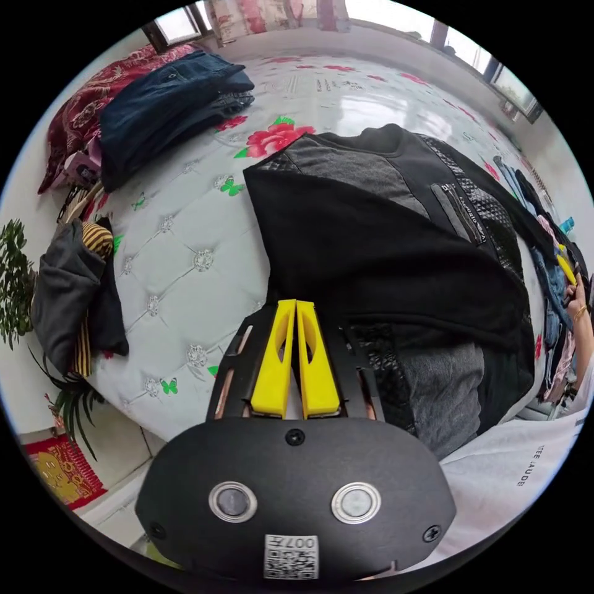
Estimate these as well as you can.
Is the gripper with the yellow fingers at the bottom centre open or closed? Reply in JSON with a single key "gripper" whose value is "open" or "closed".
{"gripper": "closed"}
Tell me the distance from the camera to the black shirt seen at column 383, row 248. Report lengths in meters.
0.161 m.
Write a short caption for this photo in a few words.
Clothes laid out on a floral surface
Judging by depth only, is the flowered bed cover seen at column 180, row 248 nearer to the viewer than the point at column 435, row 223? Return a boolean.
False
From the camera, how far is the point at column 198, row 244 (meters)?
0.203 m.
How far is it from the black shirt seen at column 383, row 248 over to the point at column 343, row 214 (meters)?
0.056 m.
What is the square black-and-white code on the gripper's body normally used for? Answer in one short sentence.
It is scanned with a camera to read stored information.
